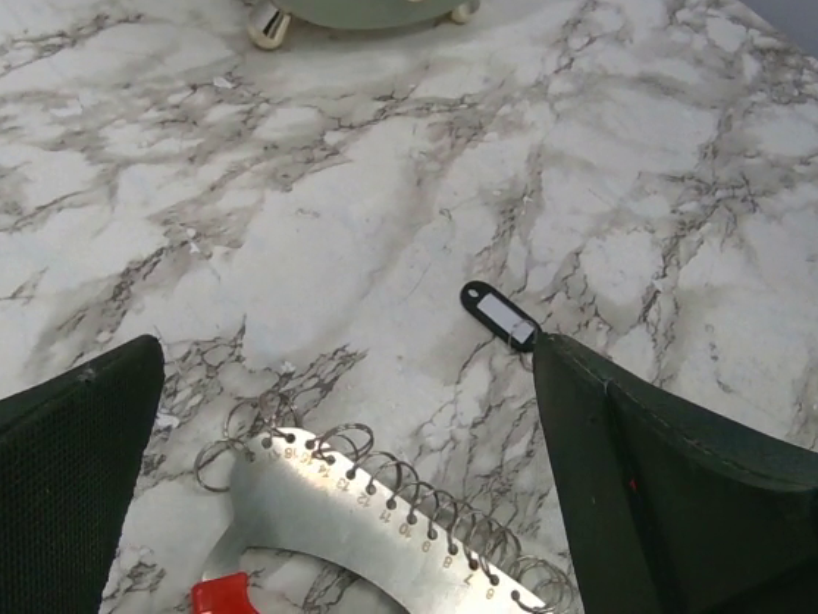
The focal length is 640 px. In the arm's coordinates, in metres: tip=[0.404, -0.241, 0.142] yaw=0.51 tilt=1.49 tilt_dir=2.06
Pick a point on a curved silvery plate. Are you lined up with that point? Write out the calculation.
Curved silvery plate: pixel (367, 517)
Going straight down, the gripper lands at: (276, 500)
Error right in the image ≈ 0.037 m
Error up in the image ≈ -0.005 m
Image right, in the arm's axes = (cos(yaw), sin(yaw)) = (cos(0.51), sin(0.51)) = (0.873, 0.488)
Image up, in the arm's axes = (-sin(yaw), cos(yaw)) = (-0.488, 0.873)
Move = error right × image right + error up × image up = 0.037 × (0.873, 0.488) + (-0.005) × (-0.488, 0.873) = (0.035, 0.014) m
Target = tip + move = (0.404, -0.241) + (0.035, 0.014) = (0.439, -0.227) m
Distance to move = √(0.035² + 0.014²) = 0.038 m
Lined up (within 0.02 m)? 0.038 ≥ 0.02, so no
